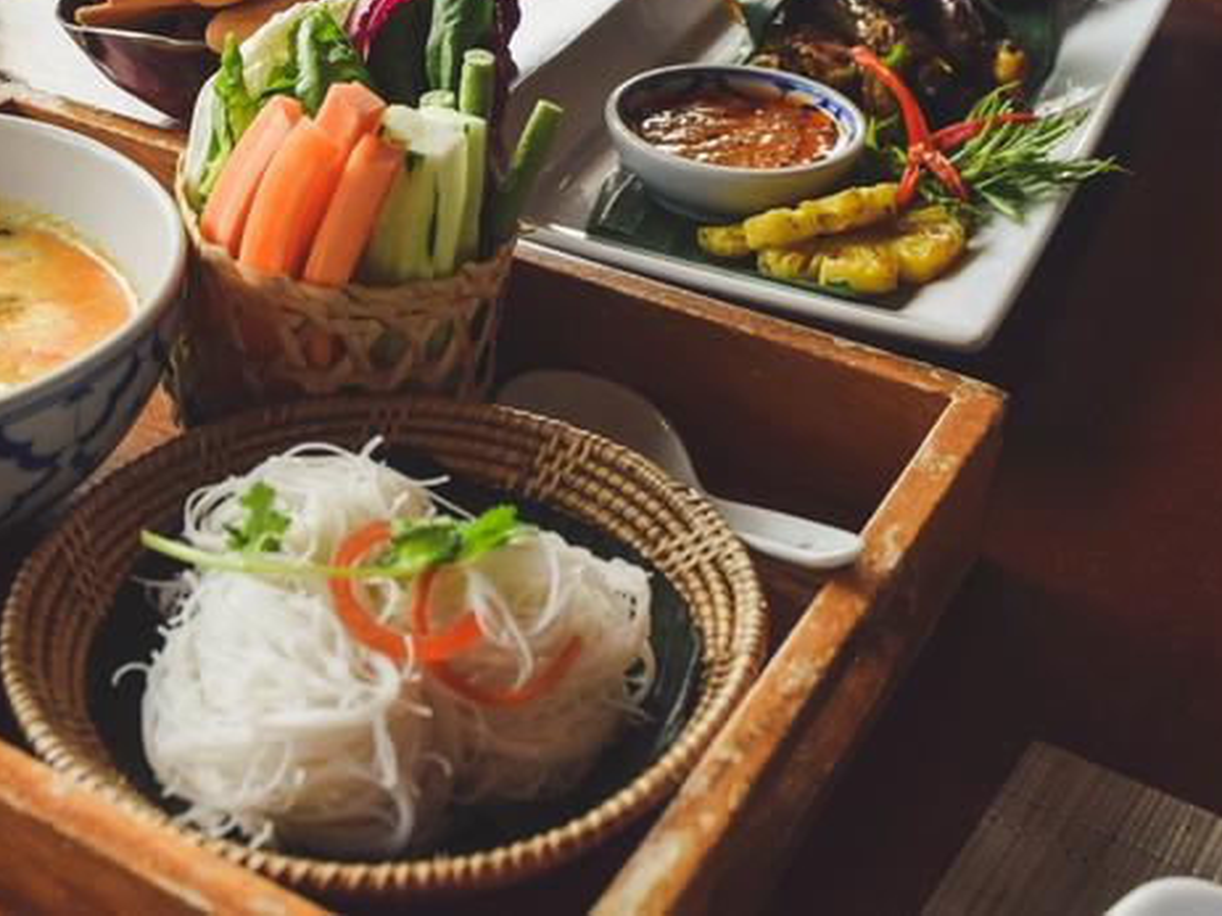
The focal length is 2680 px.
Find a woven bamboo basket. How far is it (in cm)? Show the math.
Pixel: (460, 450)
Endpoints: (6, 619), (761, 597)
Apparent size = √((761 − 6)² + (619 − 597)²) = 755 px
Real size ≈ 17.8 cm
Depth = focal length × real size / apparent size = 2680 × 17.8 / 755 = 63.2 cm
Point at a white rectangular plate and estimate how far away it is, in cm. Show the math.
Pixel: (708, 35)
Endpoints: (550, 167), (1130, 72)
Apparent size = √((1130 − 550)² + (167 − 72)²) = 588 px
Real size ≈ 20.9 cm
Depth = focal length × real size / apparent size = 2680 × 20.9 / 588 = 95.3 cm
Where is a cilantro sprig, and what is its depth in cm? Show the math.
Pixel: (389, 563)
Endpoints: (143, 545), (521, 531)
Apparent size = √((521 − 143)² + (545 − 531)²) = 378 px
Real size ≈ 8.4 cm
Depth = focal length × real size / apparent size = 2680 × 8.4 / 378 = 59.6 cm
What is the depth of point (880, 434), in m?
0.69
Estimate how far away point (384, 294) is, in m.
0.67
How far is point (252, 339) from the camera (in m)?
0.68
